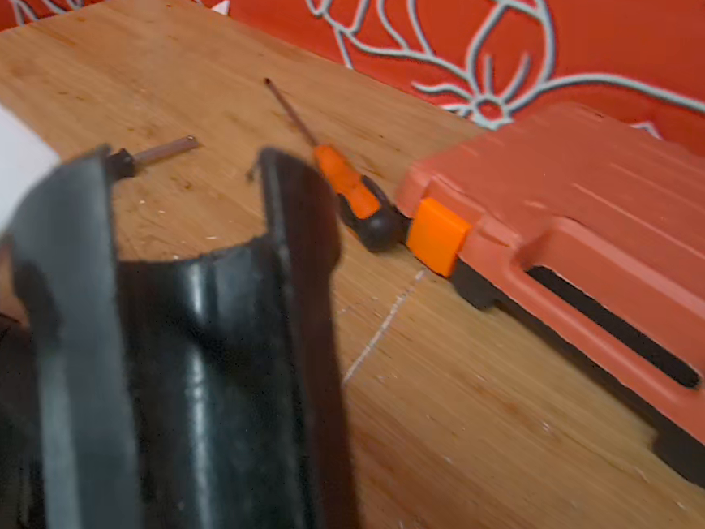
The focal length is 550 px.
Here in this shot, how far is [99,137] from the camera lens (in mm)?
440

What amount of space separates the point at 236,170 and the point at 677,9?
0.35 metres

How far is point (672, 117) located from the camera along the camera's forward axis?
0.53m

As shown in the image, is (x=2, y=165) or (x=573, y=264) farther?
(x=573, y=264)

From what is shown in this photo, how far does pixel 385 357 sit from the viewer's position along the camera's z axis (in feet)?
1.12

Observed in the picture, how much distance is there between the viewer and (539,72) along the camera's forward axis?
55.7cm

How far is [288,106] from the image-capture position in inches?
20.81

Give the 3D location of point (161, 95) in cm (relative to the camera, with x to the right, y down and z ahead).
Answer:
(-18.9, -15.9, 51.1)

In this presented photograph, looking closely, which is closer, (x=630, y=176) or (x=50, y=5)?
(x=630, y=176)

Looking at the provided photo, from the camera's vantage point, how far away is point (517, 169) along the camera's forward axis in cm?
40.5

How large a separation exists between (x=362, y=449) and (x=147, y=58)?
0.46 metres

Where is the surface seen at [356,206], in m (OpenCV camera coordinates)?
(-0.001, -0.038, 0.392)

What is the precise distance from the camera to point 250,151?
18.39 inches

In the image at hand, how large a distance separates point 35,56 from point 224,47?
218mm

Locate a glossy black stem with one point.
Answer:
(203, 361)

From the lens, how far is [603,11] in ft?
1.68

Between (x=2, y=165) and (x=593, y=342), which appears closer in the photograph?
(x=2, y=165)

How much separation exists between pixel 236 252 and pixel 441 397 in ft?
0.93
